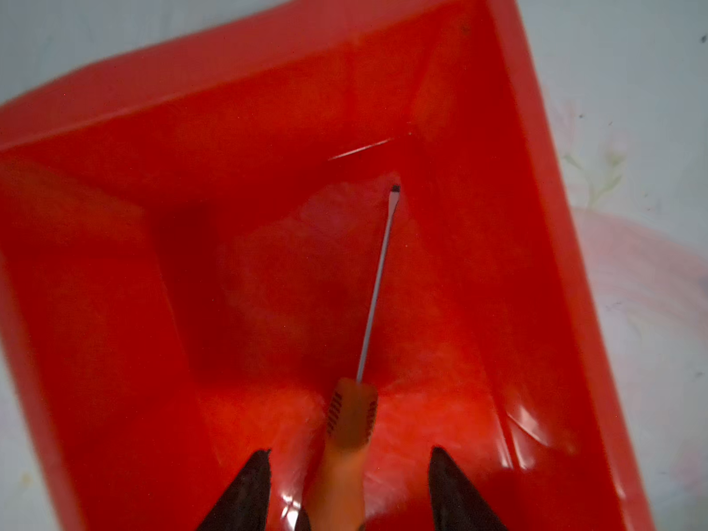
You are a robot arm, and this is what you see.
the screwdriver at pixel column 350, row 412 distance from lens ... 107 millimeters
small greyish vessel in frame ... no
nearer item, the spot at column 90, row 358 vs the spot at column 396, row 163 ... the spot at column 90, row 358
bin (x, y) ... column 255, row 115
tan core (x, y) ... not visible
sensor-to-spot at column 384, row 293 distance ... 124 millimeters
